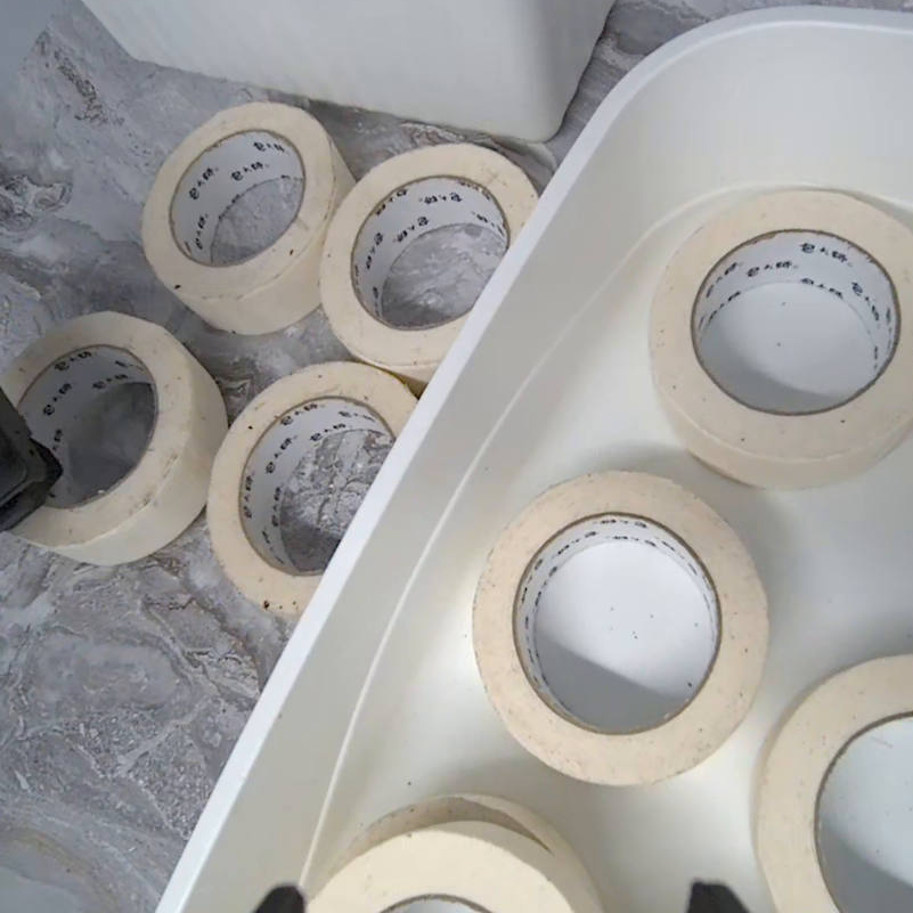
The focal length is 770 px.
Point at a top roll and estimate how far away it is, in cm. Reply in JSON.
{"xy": [800, 304], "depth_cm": 36.3}
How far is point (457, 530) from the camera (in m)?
0.33
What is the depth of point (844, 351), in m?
0.35
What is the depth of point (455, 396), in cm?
29.5
